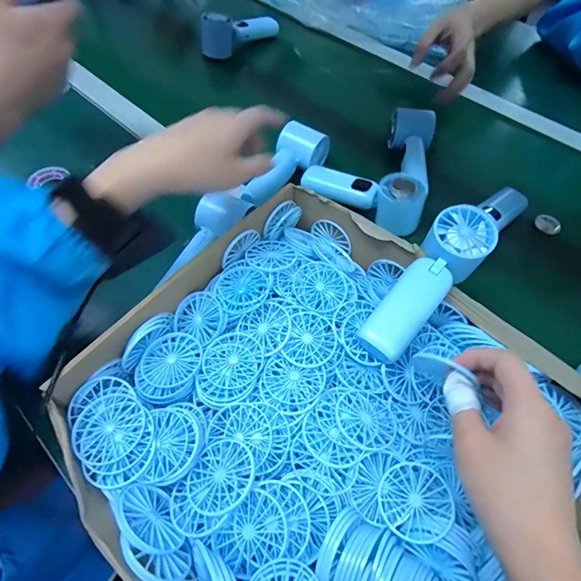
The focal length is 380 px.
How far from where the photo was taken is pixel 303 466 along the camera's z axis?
27.6 cm

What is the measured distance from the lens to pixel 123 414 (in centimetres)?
28.3

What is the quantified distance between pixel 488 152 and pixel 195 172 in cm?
101.6

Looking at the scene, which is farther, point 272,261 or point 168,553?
point 272,261

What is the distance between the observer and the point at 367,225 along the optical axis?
0.36 m

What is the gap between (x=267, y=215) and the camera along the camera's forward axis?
38.3 cm

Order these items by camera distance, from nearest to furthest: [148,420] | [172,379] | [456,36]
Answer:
[148,420] → [172,379] → [456,36]

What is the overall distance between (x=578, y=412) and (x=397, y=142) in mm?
388

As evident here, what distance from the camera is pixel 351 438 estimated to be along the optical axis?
286mm

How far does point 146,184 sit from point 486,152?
1053mm

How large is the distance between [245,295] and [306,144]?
0.25 metres

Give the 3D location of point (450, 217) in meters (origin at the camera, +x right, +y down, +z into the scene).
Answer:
(0.144, -0.065, 0.337)

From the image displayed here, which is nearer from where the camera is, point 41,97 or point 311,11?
point 41,97

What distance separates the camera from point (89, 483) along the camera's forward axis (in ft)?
0.85

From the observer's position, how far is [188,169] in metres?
0.29

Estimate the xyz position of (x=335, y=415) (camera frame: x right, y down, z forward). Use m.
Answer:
(0.035, 0.099, 0.297)

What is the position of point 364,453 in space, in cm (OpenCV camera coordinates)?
(5.6, 12.3, 28.4)

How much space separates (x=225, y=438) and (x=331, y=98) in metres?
0.83

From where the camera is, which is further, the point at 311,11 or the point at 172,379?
the point at 311,11

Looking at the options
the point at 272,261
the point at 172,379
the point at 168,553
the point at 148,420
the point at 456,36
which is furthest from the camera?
the point at 456,36

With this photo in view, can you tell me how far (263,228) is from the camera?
385 mm

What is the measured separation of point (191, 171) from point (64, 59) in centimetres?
23.2

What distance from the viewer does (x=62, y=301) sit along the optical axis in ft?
0.90
